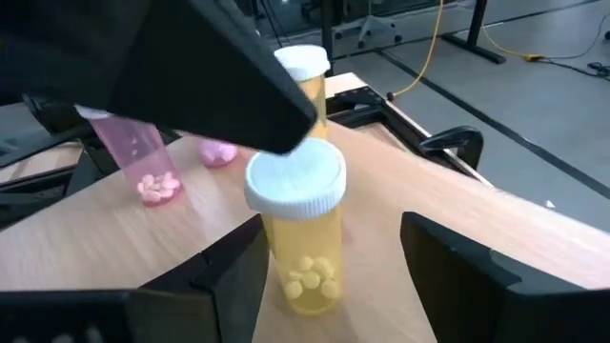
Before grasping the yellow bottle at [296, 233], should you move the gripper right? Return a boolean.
false
